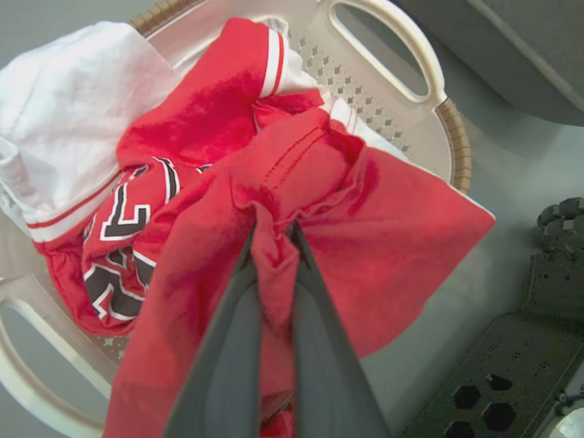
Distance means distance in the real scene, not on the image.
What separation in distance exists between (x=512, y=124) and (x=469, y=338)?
29.8 centimetres

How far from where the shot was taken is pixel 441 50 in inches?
16.03

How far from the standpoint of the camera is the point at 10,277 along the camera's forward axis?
6.04 inches

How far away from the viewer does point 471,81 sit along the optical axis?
0.415 metres

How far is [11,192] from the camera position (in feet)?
0.491

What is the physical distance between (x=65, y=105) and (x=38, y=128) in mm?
21

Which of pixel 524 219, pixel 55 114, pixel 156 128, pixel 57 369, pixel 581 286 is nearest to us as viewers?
pixel 55 114

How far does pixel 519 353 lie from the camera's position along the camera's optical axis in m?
0.304

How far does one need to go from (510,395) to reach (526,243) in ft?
0.723

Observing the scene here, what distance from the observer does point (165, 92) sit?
212 millimetres

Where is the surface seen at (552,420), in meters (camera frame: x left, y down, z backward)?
(-0.205, 0.159, -0.239)

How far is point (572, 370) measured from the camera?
25.4cm

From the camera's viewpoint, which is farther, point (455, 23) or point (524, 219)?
point (524, 219)

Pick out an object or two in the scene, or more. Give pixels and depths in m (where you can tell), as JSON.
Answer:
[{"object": "lettered garment", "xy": [121, 243], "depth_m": 0.172}, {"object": "red clothing", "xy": [365, 231]}]

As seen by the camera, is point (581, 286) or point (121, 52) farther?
point (581, 286)

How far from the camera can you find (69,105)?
0.164m

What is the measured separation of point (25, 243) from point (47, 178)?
45 mm

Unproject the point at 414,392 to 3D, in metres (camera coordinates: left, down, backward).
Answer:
(-0.142, 0.201, -0.354)
